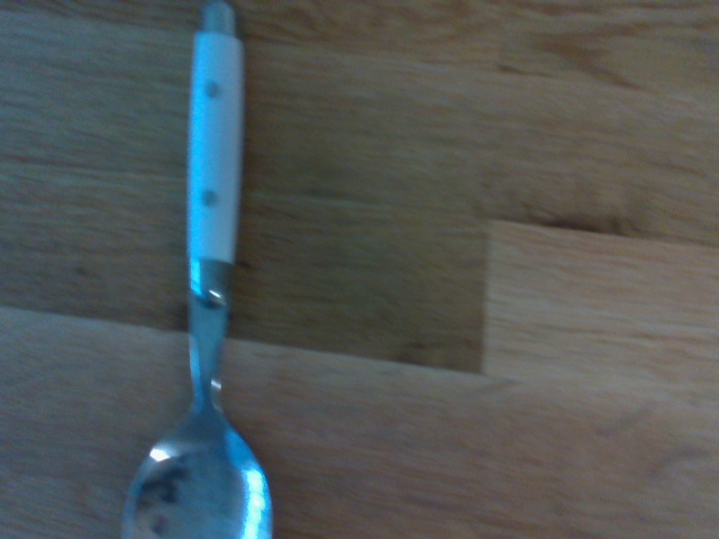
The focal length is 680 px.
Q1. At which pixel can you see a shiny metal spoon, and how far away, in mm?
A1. (208,337), 224 mm

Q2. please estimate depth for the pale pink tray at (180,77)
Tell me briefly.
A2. There isn't a pale pink tray in this view.

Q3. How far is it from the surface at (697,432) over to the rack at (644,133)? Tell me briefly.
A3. I can't tell, because I don't see any rack.

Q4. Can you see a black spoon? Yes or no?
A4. No.

